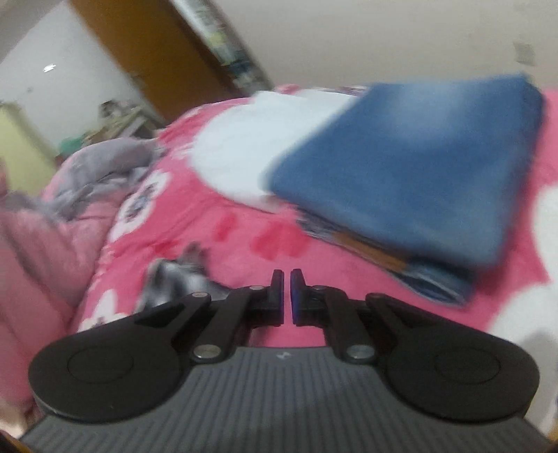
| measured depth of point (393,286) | 15.8 cm |
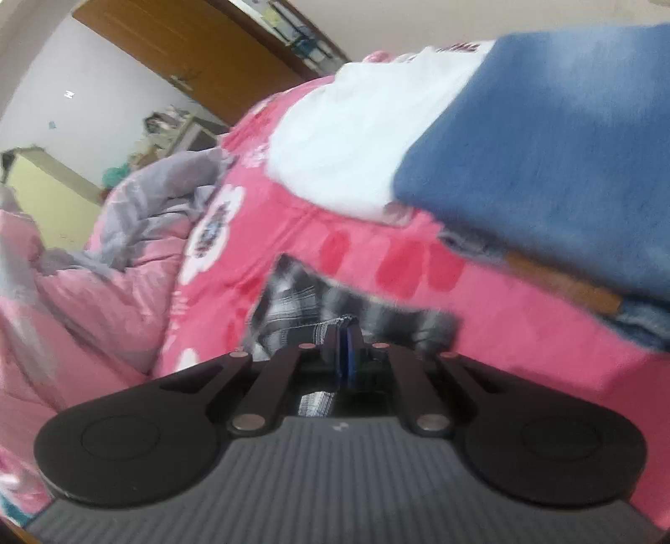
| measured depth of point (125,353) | 44.0 cm |
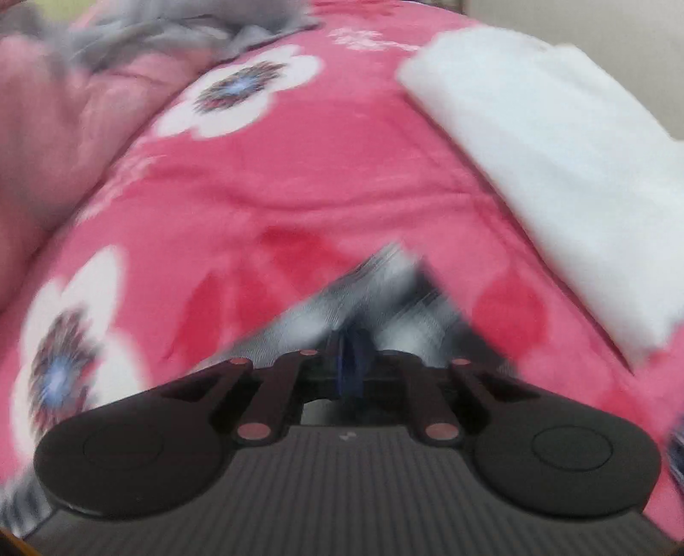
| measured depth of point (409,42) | 35.1 cm |
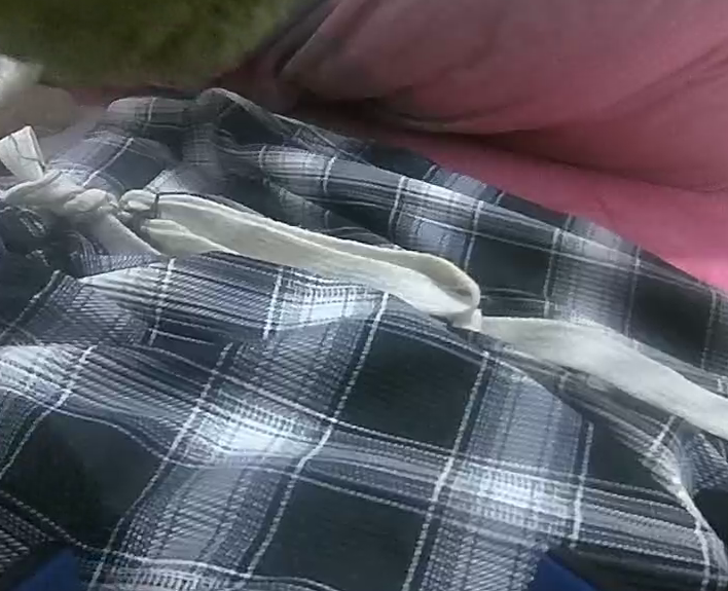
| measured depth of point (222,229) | 25.7 cm |
